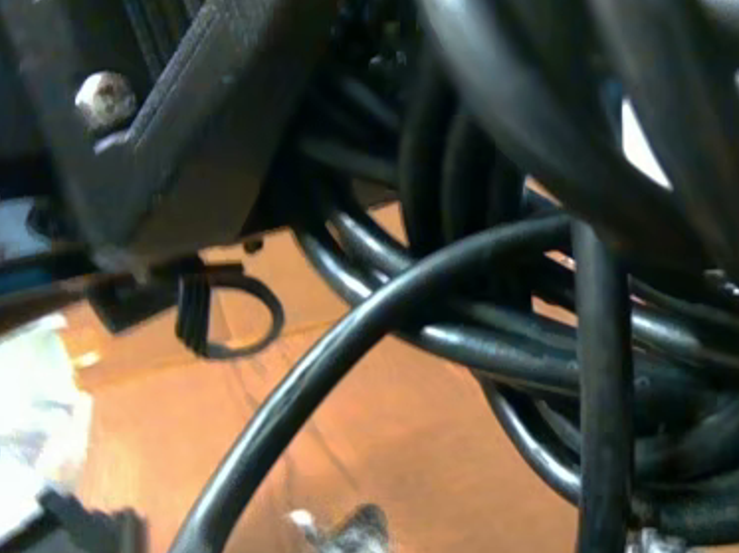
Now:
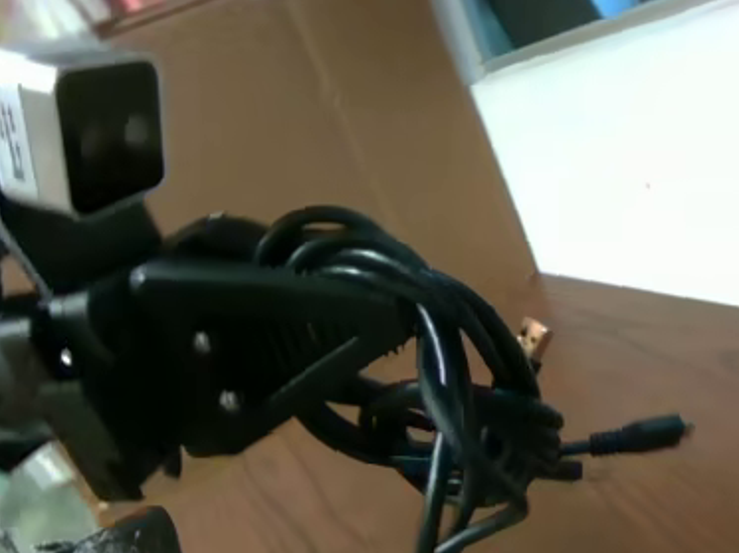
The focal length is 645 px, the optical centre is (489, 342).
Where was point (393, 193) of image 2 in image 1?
hidden
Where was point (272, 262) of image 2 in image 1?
moved
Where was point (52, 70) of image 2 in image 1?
out of view
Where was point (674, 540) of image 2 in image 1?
out of view
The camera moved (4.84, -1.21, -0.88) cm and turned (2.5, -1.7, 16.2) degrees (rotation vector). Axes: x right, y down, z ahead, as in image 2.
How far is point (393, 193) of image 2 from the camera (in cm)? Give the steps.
In image 1: hidden, so can't triangulate
Depth by eye ≈ 102.8 cm
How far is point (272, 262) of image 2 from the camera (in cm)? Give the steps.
In image 1: it moved, so can't triangulate
Depth by eye ≈ 20.4 cm
